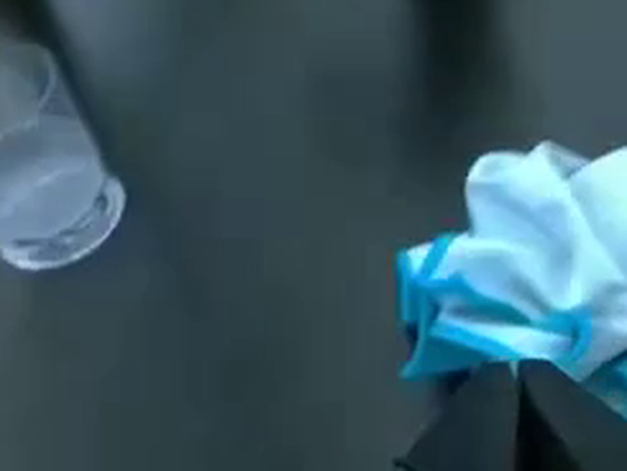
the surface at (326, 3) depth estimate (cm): 51.3
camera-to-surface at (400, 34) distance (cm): 47.8
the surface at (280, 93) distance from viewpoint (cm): 47.3
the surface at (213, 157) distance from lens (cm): 45.6
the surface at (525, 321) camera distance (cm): 30.1
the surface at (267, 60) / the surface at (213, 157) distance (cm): 7.7
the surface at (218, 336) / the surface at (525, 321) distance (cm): 14.3
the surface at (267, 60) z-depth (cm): 49.4
